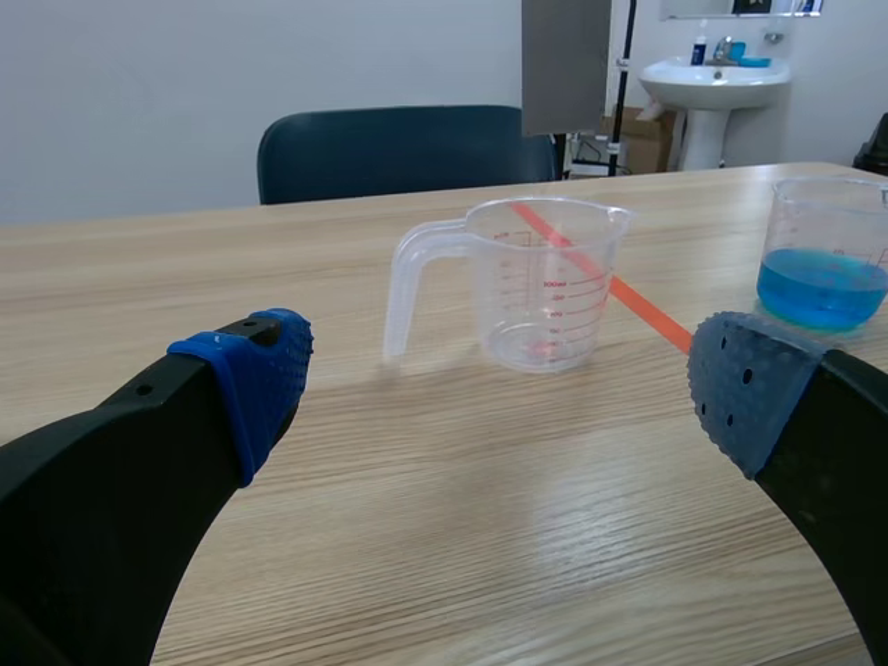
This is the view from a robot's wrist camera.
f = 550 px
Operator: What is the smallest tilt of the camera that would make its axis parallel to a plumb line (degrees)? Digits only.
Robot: 60
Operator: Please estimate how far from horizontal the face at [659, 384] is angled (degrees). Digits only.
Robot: 0
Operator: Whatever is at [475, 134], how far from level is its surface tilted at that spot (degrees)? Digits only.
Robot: 59
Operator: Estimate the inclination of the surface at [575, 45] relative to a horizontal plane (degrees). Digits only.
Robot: 66
